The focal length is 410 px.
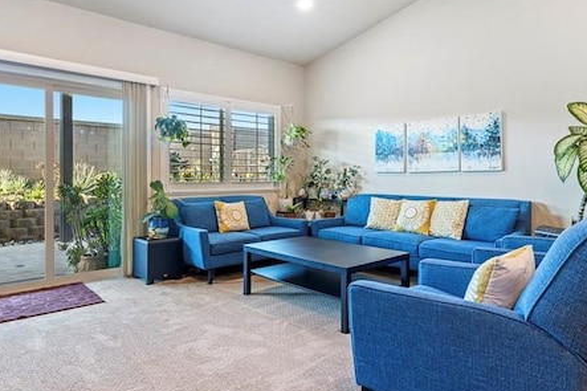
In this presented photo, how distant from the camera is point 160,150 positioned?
4.88m

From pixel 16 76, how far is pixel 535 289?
4410 mm

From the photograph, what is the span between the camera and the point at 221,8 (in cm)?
454

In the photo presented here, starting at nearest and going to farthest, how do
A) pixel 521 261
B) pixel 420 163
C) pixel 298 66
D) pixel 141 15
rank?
pixel 521 261 < pixel 141 15 < pixel 420 163 < pixel 298 66

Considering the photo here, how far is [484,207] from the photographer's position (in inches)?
177

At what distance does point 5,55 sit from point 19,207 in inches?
56.8

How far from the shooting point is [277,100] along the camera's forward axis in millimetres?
6138

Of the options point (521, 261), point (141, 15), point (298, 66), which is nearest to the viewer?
point (521, 261)

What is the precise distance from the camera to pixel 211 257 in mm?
4255

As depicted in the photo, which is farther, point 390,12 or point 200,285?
point 390,12

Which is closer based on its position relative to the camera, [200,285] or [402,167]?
[200,285]

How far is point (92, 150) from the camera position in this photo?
4.42 meters

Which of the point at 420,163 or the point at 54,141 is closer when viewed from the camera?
the point at 54,141

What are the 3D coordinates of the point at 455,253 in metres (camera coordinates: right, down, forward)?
(1.53, 0.55, 4.04)

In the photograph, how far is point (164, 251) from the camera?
4.40m

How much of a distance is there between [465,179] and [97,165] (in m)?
4.18

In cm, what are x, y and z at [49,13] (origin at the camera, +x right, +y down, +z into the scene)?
(-241, -179, 390)

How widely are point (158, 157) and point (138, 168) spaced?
0.33 metres

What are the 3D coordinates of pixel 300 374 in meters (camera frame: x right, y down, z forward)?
(0.03, 1.03, 2.42)

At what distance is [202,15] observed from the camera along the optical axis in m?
4.60

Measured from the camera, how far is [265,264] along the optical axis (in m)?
4.87

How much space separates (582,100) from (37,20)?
17.4 feet

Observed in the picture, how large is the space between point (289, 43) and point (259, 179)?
1.95 meters
